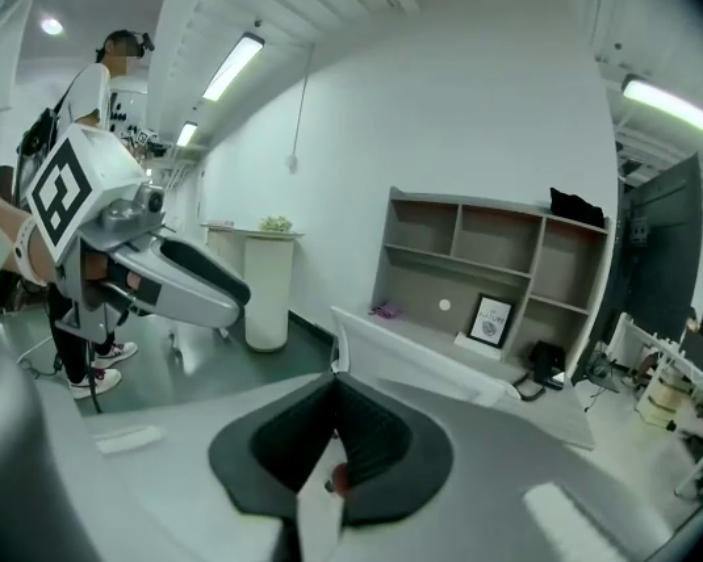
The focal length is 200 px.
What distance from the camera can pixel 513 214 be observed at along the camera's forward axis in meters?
0.64

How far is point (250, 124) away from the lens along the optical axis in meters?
1.89

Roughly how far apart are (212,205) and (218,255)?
2204 millimetres

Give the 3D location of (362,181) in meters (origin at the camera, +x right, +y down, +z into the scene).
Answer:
(0.067, -0.583, 1.095)

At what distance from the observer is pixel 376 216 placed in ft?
3.52

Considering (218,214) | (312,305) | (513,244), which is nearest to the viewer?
(513,244)

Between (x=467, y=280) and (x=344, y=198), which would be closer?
(x=467, y=280)

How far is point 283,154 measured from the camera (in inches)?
60.24

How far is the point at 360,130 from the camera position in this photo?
3.425 feet

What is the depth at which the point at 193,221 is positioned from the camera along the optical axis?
12.548ft

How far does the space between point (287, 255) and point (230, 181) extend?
209.2cm

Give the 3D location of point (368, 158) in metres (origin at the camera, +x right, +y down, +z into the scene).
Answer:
(0.108, -0.715, 1.047)

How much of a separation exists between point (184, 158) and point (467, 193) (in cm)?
593.4

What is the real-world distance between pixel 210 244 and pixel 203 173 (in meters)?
3.33

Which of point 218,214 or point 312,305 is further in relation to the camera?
point 218,214

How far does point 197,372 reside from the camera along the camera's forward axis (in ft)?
2.85

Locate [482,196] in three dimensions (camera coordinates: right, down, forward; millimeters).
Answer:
(572, -359, 742)

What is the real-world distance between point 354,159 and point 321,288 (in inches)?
34.70

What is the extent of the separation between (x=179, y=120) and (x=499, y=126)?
4.63 m

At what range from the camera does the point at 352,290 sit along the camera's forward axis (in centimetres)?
123.1

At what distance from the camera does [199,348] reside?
1045 mm

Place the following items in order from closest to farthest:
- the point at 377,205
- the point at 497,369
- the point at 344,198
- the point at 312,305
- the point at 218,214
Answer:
1. the point at 497,369
2. the point at 377,205
3. the point at 344,198
4. the point at 312,305
5. the point at 218,214

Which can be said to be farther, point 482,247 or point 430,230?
point 430,230
